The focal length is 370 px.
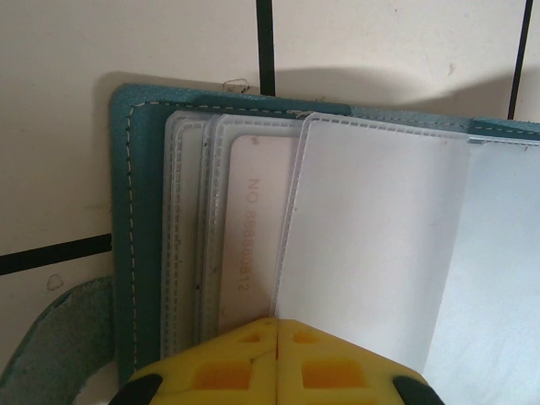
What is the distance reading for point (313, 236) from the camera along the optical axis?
9.1cm

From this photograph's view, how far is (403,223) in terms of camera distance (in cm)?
9.8

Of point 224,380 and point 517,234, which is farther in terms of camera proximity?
point 517,234

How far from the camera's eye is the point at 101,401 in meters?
0.088

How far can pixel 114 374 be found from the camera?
0.088 meters

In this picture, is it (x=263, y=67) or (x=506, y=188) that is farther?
(x=506, y=188)

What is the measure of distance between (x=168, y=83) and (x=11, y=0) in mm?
28

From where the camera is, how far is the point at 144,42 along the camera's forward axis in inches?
2.81

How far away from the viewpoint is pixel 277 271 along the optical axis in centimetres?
9.0

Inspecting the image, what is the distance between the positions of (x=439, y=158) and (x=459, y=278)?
4.0cm

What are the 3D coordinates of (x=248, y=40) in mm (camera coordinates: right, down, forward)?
(-5, -36, 81)

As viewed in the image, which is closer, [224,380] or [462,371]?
[224,380]

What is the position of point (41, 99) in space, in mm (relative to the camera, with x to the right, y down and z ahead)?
(-42, -19, 66)

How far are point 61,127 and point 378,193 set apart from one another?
73 millimetres

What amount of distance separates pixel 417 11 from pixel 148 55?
0.075 m

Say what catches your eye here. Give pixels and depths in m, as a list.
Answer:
- pale card (250,248): 0.086 m
- card holder (140,257): 0.079 m

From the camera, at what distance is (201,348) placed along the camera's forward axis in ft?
0.241

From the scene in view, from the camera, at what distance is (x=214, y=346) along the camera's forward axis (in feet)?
0.242
